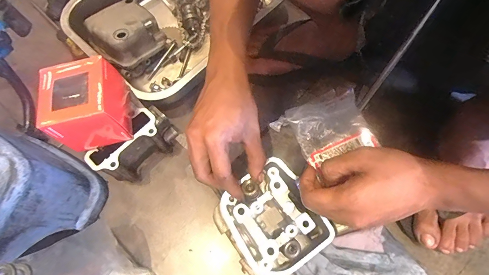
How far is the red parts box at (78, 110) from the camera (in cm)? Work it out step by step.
Endpoints: (36, 104), (130, 104)
True span ≈ 11.5 cm
Span in pixels = 130 - 36 = 94 px
Focal length ≈ 300 px
Depth = focal length · true span / span in pixels = 300 · 11.5 / 94 = 36.7 cm
